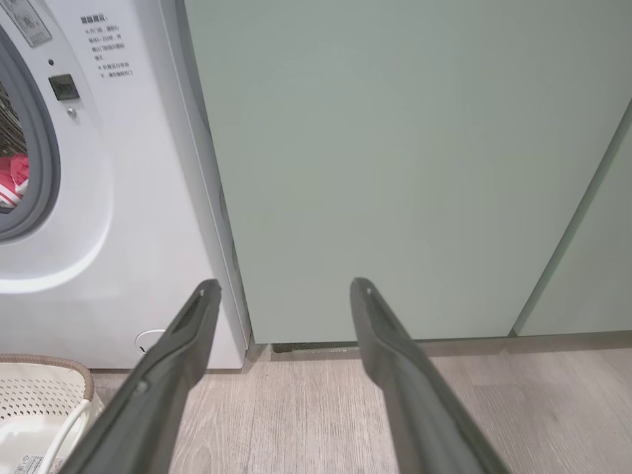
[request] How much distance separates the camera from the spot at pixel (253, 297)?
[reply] 46.5 cm.
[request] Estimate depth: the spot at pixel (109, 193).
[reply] 34.9 cm.
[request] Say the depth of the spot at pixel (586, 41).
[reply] 30.7 cm.
